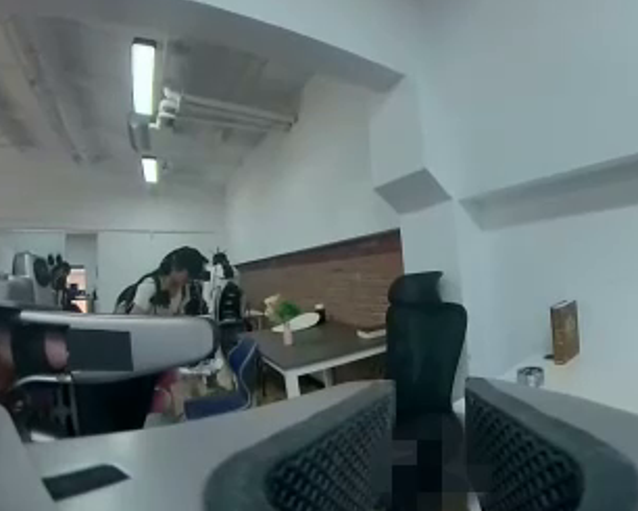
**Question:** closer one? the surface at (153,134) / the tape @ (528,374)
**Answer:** tape @ (528,374)

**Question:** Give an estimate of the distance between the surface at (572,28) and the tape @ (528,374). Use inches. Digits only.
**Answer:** 50.2

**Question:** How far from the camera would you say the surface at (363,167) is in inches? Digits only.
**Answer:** 81.2

